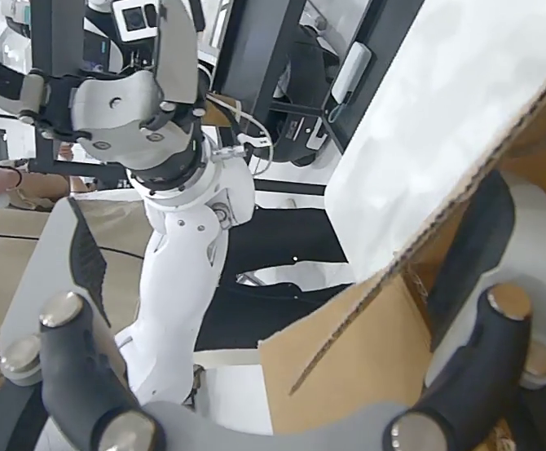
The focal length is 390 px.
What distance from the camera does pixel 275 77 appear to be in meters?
0.627

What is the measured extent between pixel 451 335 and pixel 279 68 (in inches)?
23.48

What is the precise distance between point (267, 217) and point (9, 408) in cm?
90.7

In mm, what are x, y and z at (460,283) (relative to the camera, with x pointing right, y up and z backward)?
(42, -14, -89)

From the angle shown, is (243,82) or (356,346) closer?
(356,346)

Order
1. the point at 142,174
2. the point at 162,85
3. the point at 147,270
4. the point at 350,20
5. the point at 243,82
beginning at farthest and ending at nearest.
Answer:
the point at 350,20 → the point at 243,82 → the point at 147,270 → the point at 142,174 → the point at 162,85

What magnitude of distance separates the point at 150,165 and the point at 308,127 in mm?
1414

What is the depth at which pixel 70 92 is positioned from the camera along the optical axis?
256 mm

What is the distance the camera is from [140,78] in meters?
0.252

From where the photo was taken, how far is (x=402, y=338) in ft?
0.749

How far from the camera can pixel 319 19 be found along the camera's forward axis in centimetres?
187.2

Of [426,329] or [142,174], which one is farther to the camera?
[142,174]

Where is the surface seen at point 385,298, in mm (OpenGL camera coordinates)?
(67, -46, -245)

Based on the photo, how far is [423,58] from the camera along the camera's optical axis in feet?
1.444

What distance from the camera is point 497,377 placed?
69 millimetres

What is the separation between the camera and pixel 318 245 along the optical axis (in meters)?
1.031

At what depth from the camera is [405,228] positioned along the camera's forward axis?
488 mm

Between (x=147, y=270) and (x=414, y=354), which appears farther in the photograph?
(x=147, y=270)

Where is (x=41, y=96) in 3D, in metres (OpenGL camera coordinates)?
(-0.147, 0.078, -0.243)

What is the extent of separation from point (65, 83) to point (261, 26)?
482 mm

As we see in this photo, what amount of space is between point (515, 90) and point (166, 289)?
383 millimetres

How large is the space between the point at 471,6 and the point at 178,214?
1.213 ft

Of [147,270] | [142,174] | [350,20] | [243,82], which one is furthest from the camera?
[350,20]
